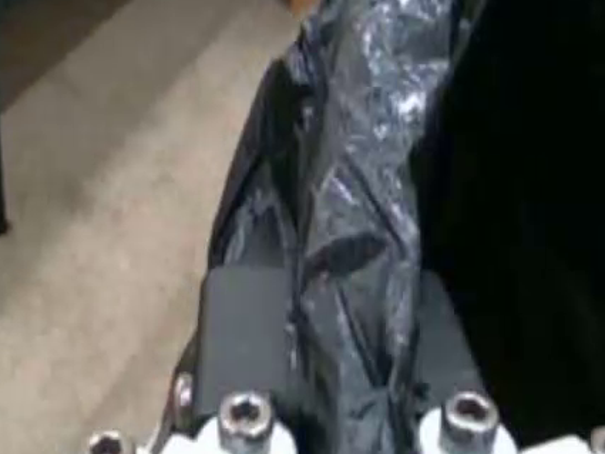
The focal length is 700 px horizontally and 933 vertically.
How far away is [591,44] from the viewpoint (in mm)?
187

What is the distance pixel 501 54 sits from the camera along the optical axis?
181 millimetres

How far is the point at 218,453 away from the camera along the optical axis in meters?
0.09

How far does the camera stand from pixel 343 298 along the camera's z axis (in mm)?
97

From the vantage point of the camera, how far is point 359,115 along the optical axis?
0.11m

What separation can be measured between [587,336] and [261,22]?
938 millimetres

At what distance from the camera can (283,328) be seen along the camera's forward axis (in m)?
0.11

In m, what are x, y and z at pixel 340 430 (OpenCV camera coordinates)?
(0.005, 0.020, 0.090)

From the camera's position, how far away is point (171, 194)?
796 mm

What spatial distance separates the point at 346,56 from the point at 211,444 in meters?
0.05

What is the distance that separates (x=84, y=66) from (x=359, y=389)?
35.42 inches

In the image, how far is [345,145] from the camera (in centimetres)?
10.6

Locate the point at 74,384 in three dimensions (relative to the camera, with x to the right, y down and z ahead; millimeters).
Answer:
(-201, 104, 599)

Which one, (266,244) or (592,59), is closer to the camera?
(266,244)

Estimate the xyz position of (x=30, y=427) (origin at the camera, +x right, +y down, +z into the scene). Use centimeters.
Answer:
(-22.7, 12.5, 56.1)

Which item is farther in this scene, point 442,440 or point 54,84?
point 54,84

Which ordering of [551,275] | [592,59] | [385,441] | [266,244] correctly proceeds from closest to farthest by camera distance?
[385,441], [266,244], [592,59], [551,275]

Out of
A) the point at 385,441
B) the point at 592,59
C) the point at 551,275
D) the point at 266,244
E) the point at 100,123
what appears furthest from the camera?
the point at 100,123

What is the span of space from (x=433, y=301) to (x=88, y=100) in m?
0.83

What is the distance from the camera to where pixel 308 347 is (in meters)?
0.10

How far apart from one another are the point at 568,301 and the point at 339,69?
0.461ft

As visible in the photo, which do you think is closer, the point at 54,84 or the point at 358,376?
the point at 358,376

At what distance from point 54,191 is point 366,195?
0.71 m
